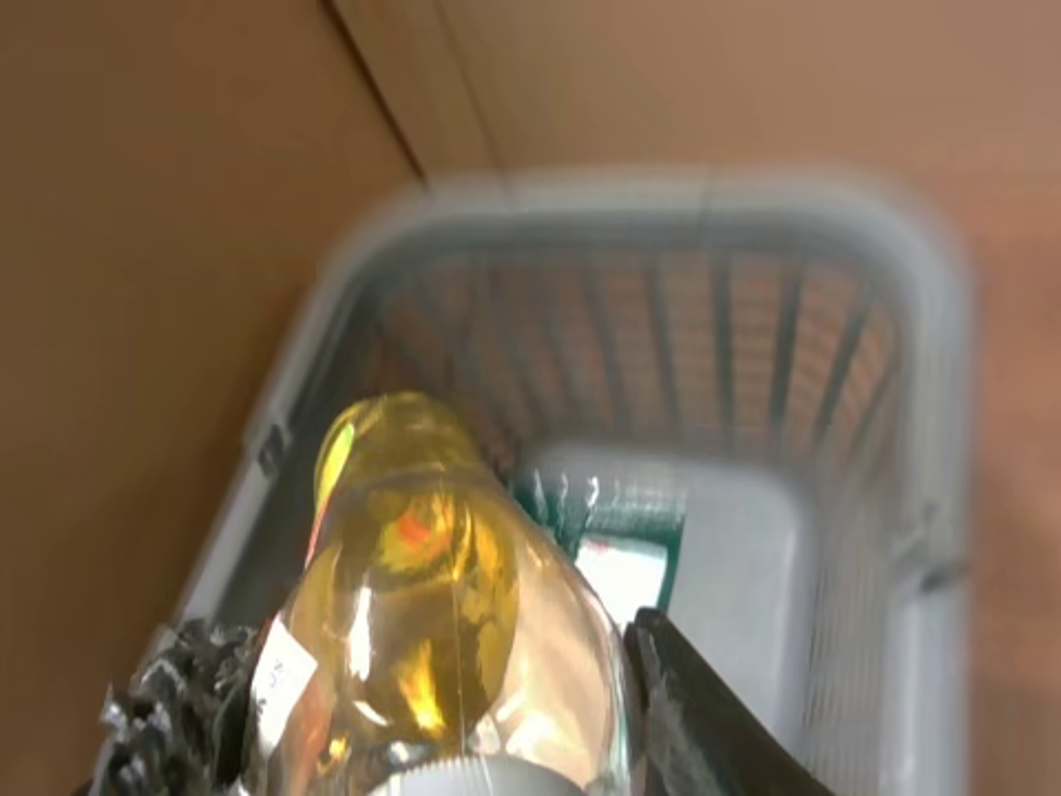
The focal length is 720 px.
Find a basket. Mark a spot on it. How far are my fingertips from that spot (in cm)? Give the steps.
Where the fingertips would meet: at (452, 653), depth ~ 9.5 cm
Basket: at (690, 339), depth ~ 41.4 cm
Ahead = object depth - fingertip depth = 41.4 - 9.5 = 31.9 cm
Right of the fingertips ~ 13.4 cm
Down from the fingertips ~ -6.8 cm
Straight-line distance = sqrt(ahead**2 + right**2 + down**2) = sqrt(31.9**2 + 13.4**2 + (-6.8)**2) = 35.3 cm
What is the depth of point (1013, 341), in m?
0.523
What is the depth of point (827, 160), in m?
0.605
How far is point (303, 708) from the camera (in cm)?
7.4
